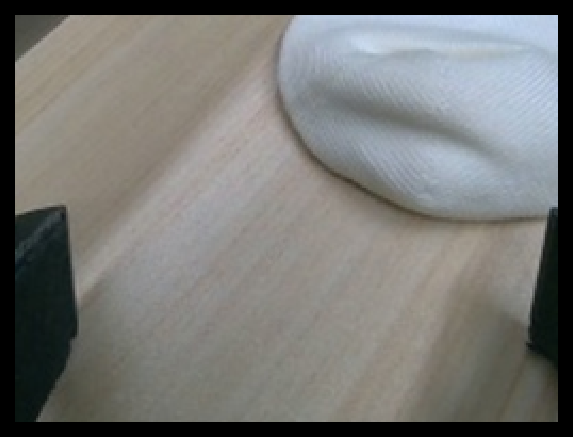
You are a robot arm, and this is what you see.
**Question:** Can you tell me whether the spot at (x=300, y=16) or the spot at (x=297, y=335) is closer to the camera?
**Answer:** The closer one is the spot at (x=297, y=335).

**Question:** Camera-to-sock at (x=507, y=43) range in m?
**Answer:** 0.124 metres from the camera.

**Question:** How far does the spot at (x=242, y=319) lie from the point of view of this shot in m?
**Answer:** About 0.105 metres.

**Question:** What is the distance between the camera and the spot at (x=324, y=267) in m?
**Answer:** About 0.111 metres.

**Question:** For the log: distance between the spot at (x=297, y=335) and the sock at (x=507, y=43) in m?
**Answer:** About 0.074 metres.

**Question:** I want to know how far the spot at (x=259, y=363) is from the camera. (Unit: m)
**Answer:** Looks like 0.102 metres.

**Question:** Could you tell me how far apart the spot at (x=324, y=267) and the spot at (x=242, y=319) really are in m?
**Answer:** ~0.018 metres

